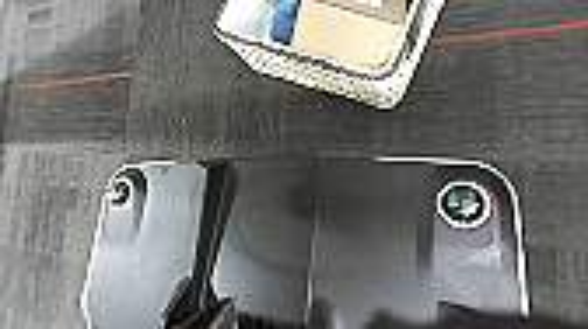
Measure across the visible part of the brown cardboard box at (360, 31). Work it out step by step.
Physical span ≈ 16.3 cm
Endpoints: (297, 17), (396, 39)
Span in the image = √((396 − 297)² + (39 − 17)²) = 101 px
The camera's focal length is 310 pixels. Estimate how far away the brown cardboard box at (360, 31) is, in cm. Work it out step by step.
Depth = focal length × physical span / span in the image = 310 × 16.3 / 101 = 50.0 cm
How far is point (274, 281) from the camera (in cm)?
45.2
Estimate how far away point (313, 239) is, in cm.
44.4
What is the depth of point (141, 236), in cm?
51.8
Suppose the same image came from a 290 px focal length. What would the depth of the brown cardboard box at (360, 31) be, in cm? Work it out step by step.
Depth = focal length × physical span / span in the image = 290 × 16.3 / 101 = 46.8 cm
